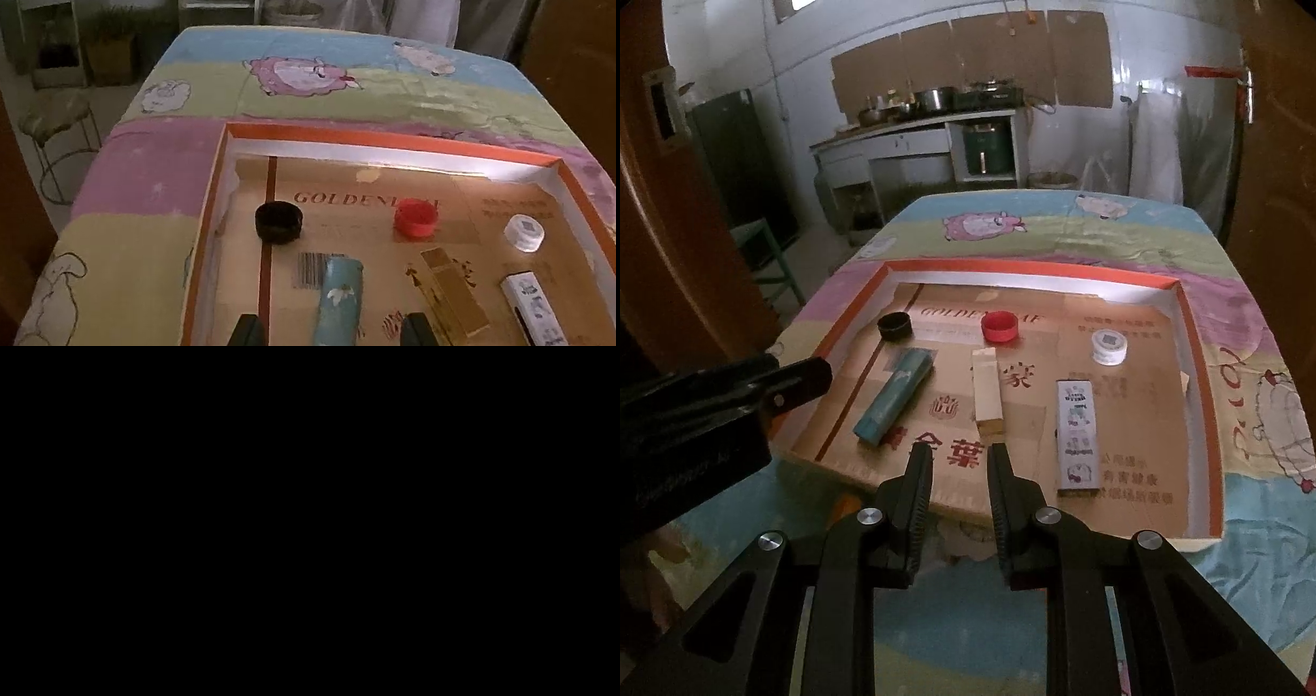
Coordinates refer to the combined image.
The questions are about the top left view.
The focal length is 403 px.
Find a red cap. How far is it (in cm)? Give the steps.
Position in the image: (416, 218)
Edge pixels: (394, 216), (437, 223)
Span in the image = √((437 − 394)² + (223 − 216)²) = 44 px
Physical span ≈ 3.0 cm
Distance = focal length × physical span / span in the image = 403 × 3.0 / 44 = 27.5 cm
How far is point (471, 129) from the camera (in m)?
0.397
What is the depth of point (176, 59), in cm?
43.3
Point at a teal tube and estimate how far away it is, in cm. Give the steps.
Position in the image: (336, 314)
Edge pixels: (316, 322), (358, 329)
Span in the image = √((358 − 316)² + (329 − 322)²) = 43 px
Physical span ≈ 2.2 cm
Distance = focal length × physical span / span in the image = 403 × 2.2 / 43 = 20.6 cm
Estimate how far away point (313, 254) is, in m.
0.248
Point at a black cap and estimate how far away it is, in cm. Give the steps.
Position in the image: (278, 219)
Edge pixels: (254, 223), (303, 223)
Span in the image = 303 − 254 = 49 px
Physical span ≈ 3.0 cm
Distance = focal length × physical span / span in the image = 403 × 3.0 / 49 = 24.7 cm
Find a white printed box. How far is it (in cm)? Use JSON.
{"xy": [540, 328], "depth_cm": 21.9}
